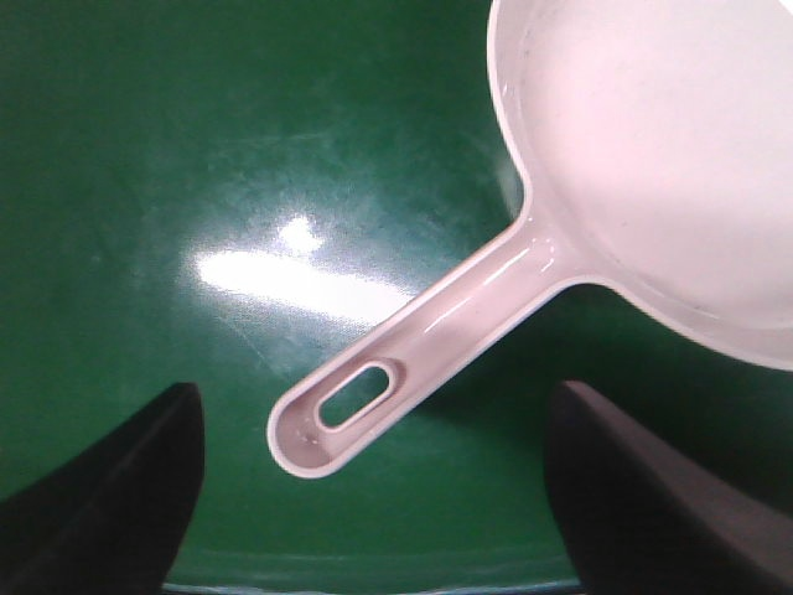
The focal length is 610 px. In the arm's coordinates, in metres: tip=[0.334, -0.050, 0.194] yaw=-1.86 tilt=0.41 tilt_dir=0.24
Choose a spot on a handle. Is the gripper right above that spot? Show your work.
Handle: pixel (428, 341)
Spot straight below the gripper: (432, 350)
Offset right in the image ≈ -0.002 m
Offset up in the image ≈ 0.003 m
Image right, in the arm's axes = (cos(yaw), sin(yaw)) = (cos(-1.86), sin(-1.86)) = (-0.285, -0.958)
Image up, in the arm's axes = (-sin(yaw), cos(yaw)) = (0.958, -0.285)
Move = offset right × image right + offset up × image up = -0.002 × (-0.285, -0.958) + 0.003 × (0.958, -0.285) = (0.003, 0.001) m
Target = tip + move = (0.334, -0.050) + (0.003, 0.001) = (0.337, -0.049) m
Distance to move = √(0.003² + 0.001²) = 0.003 m
Lined up (within 0.02 m)? 0.003 < 0.02, so yes
